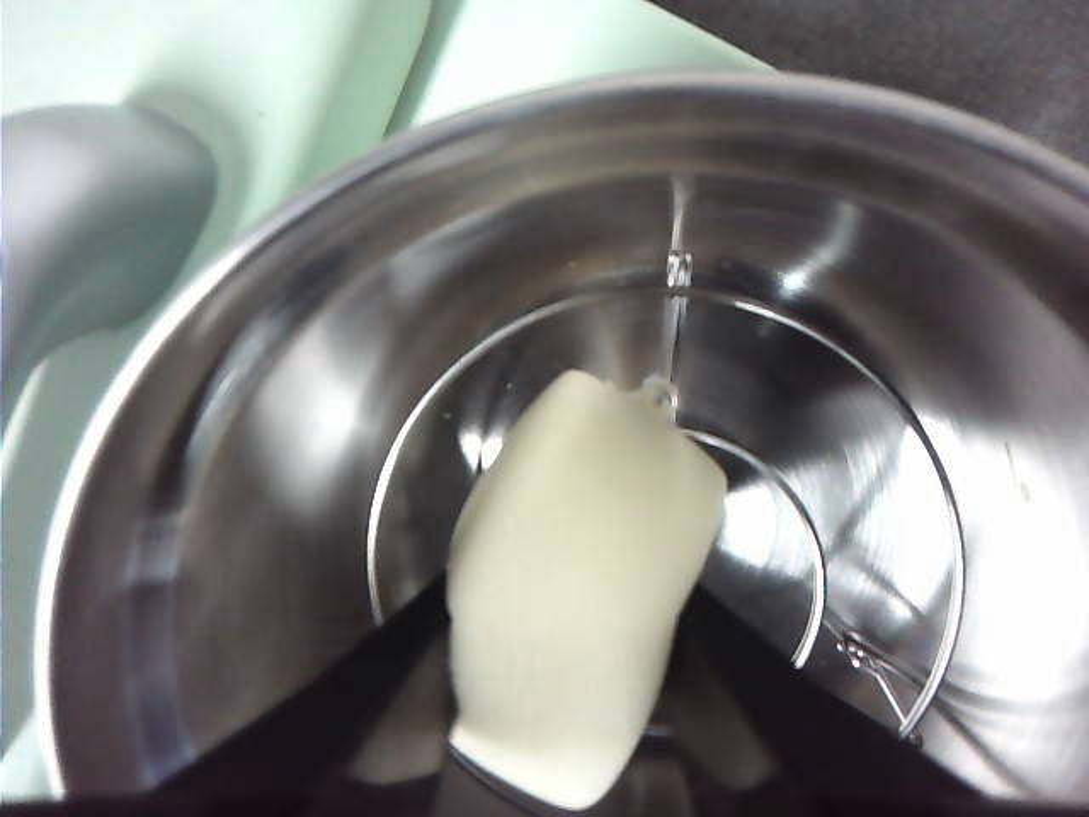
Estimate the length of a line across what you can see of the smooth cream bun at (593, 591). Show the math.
Real size ≈ 3.1 cm
Edges: (451, 539), (677, 622)
Size in pixels = √((677 − 451)² + (622 − 539)²) = 241 px
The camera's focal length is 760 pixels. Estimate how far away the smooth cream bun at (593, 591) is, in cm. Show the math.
Distance = focal length × real size ÷ size in pixels = 760 × 3.1 ÷ 241 = 9.8 cm
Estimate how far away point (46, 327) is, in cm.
10.7
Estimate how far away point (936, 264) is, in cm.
10.7
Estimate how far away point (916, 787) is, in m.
0.067
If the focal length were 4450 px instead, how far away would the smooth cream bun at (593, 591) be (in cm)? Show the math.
Distance = focal length × real size ÷ size in pixels = 4450 × 3.1 ÷ 241 = 57.2 cm
